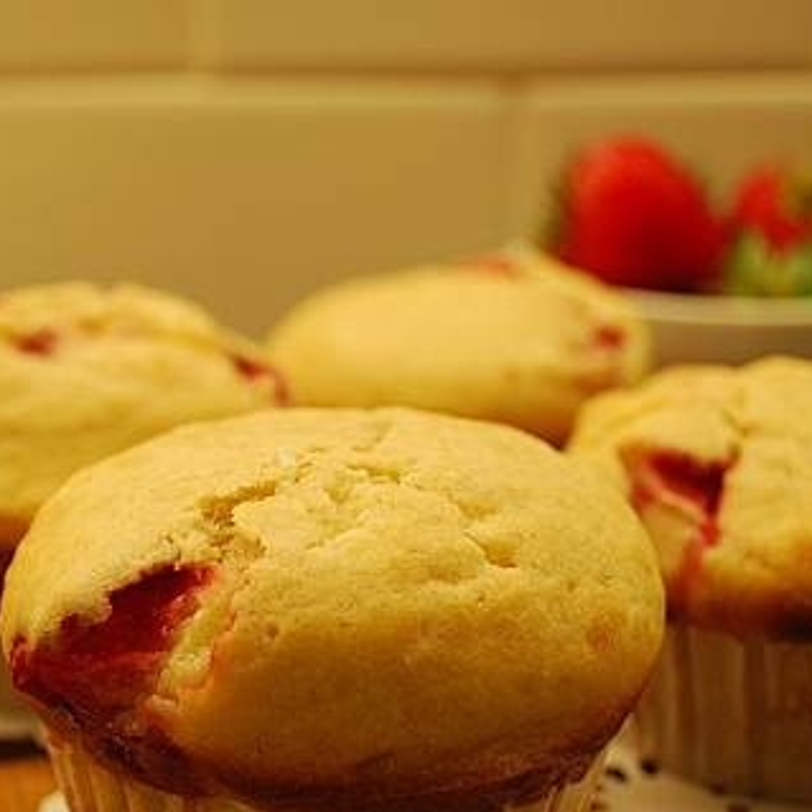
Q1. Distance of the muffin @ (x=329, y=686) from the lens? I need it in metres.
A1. About 0.347 m.

